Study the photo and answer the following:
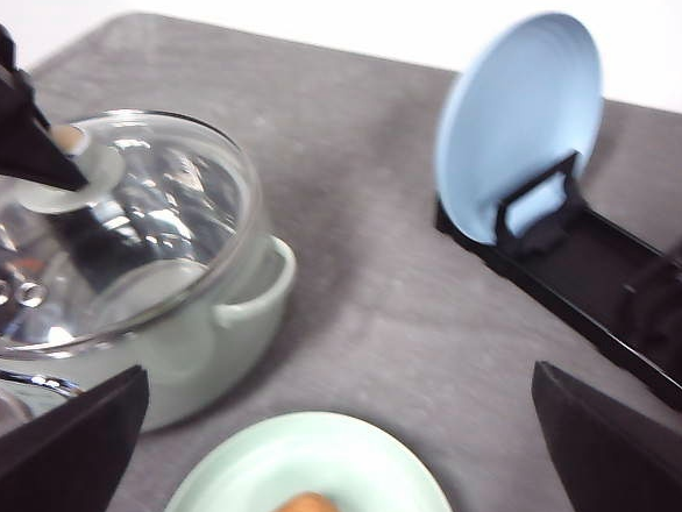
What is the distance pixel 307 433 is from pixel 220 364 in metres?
0.083

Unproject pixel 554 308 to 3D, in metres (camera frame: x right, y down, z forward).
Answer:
(0.186, 0.046, 0.461)

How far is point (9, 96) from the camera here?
31.3 centimetres

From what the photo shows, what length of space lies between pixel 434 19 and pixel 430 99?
11.0 cm

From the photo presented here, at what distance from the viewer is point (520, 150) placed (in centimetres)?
49.9

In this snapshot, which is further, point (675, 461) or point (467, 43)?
point (467, 43)

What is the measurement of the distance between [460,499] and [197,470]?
0.186 metres

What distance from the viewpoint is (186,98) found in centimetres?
75.1

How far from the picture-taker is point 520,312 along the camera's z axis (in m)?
0.470

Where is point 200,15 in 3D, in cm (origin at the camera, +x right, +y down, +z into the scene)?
(-24.1, -41.3, 90.8)

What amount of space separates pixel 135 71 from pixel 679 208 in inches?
29.58

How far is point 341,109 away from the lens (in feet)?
2.302

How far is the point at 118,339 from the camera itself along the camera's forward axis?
323mm

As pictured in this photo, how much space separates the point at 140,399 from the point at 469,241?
1.446 feet

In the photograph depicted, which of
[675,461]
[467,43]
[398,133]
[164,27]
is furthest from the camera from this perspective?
[164,27]

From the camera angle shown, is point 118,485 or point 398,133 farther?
point 398,133

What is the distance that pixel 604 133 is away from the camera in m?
0.622

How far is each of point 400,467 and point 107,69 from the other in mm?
751

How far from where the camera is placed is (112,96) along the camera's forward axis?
770 mm

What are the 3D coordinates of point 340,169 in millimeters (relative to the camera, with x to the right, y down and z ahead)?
(-1, -102, 620)

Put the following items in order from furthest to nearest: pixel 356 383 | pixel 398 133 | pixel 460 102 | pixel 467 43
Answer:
pixel 467 43 → pixel 398 133 → pixel 356 383 → pixel 460 102

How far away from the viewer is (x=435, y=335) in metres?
0.462

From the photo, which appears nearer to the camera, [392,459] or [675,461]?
[675,461]
